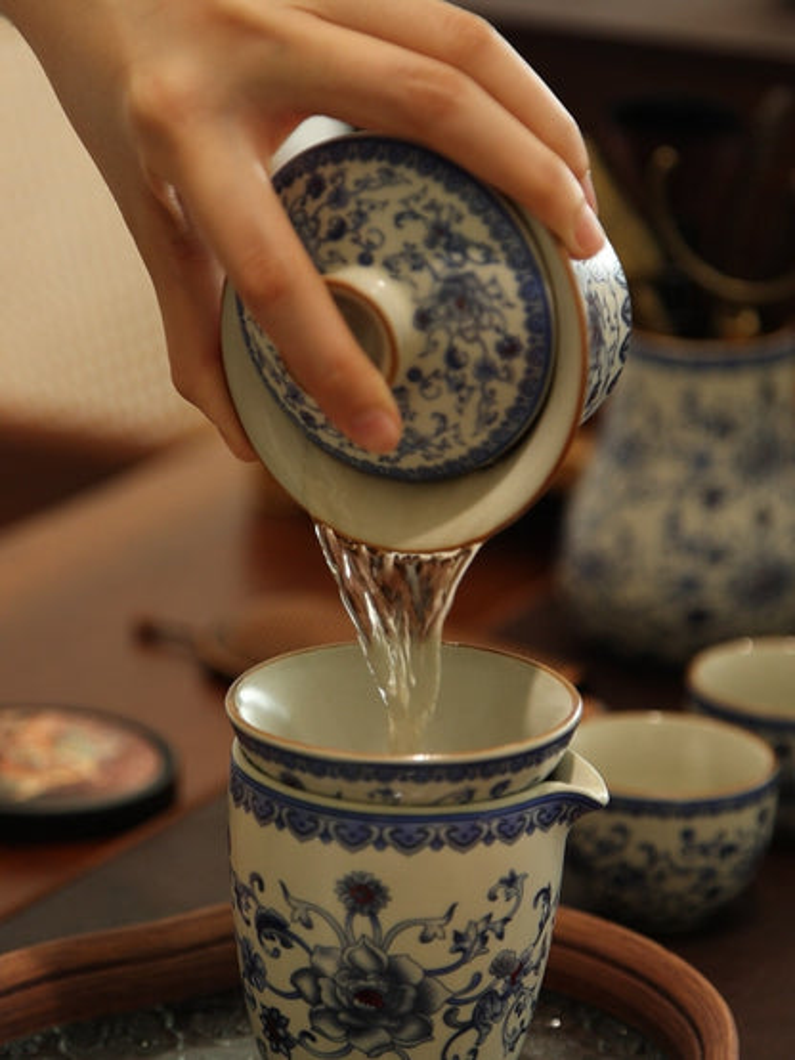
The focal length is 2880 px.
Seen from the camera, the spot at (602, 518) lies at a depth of 37.2 in.
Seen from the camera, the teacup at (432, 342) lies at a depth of 24.6 in.
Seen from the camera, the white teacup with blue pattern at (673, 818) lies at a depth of 29.3 in.
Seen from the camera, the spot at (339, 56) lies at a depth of 23.2 in.
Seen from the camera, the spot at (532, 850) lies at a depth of 25.1 in.
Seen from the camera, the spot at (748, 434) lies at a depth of 36.8 in.
